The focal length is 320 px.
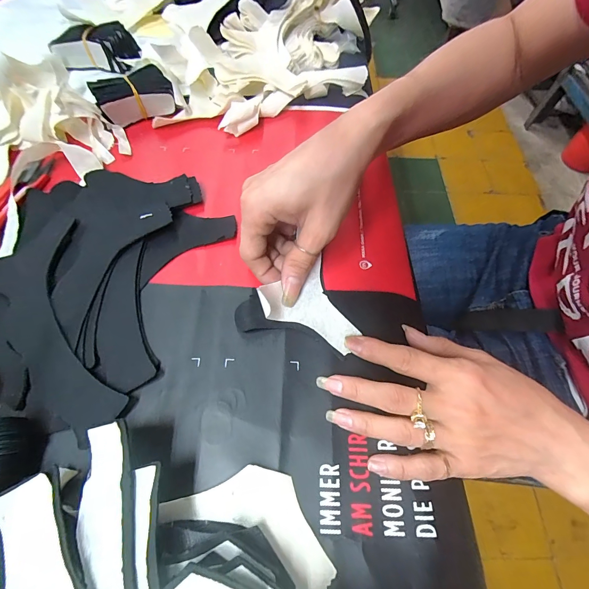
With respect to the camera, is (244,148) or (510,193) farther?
(510,193)

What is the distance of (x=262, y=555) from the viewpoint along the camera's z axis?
16.3 centimetres

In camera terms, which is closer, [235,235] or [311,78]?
[235,235]

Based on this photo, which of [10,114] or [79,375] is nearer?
[79,375]

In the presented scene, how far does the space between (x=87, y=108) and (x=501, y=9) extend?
2.104m

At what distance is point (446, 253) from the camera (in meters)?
0.435

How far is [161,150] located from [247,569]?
347 mm

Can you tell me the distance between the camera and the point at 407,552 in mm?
186

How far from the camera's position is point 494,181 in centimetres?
134.9

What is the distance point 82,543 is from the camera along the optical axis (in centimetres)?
15.5

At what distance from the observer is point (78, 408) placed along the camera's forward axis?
8.04 inches

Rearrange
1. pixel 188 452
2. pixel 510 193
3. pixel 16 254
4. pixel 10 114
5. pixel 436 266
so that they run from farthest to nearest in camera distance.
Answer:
pixel 510 193, pixel 436 266, pixel 10 114, pixel 16 254, pixel 188 452

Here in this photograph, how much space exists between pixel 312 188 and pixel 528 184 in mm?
1557

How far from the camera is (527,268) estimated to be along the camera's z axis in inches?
14.36

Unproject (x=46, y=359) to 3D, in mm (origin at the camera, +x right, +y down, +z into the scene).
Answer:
(-167, 43, 217)

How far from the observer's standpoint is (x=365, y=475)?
0.664ft

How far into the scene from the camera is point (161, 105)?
34.0cm

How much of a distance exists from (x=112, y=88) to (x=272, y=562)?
0.419 m

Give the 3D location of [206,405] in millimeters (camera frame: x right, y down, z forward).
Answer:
(-59, 75, 218)

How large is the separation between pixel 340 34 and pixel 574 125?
162.7cm

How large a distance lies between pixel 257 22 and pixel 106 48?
0.567 feet

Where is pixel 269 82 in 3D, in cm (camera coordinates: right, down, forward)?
(-2.7, -22.6, 34.4)

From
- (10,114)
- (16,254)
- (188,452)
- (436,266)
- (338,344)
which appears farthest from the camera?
(436,266)
